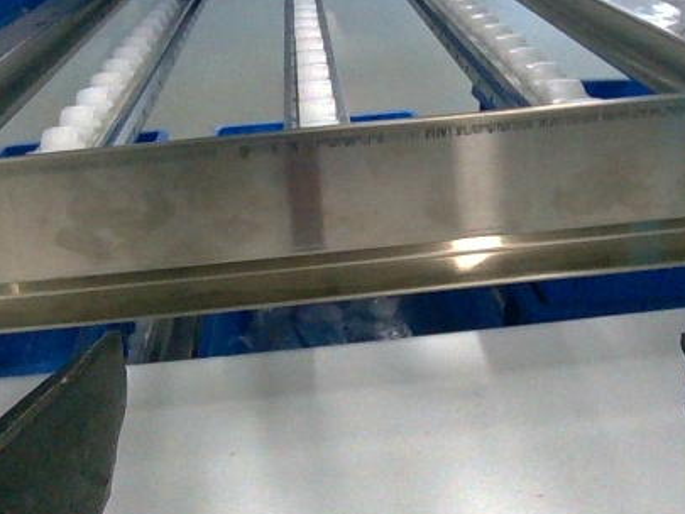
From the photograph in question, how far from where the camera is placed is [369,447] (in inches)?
14.95

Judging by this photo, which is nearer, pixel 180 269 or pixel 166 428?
pixel 180 269

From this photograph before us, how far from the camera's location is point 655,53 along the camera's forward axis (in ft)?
1.410

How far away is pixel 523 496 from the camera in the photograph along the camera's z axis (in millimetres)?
354

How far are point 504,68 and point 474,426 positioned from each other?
244 mm

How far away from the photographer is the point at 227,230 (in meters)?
0.322

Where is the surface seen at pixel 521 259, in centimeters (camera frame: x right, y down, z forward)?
(9.1, 0.1, 34.9)

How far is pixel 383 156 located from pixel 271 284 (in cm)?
9.2

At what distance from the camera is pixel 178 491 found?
367 millimetres

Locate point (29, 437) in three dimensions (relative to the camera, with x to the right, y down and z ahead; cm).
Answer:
(-3.6, 2.1, 7.9)

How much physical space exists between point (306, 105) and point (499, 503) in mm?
240

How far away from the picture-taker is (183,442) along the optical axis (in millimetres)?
388

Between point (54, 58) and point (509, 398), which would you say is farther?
point (54, 58)

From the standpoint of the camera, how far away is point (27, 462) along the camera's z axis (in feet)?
0.251

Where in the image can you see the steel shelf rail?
(325, 217)

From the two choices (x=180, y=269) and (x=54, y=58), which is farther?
(x=54, y=58)

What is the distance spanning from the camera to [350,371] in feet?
1.377

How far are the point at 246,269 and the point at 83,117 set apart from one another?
0.534 feet
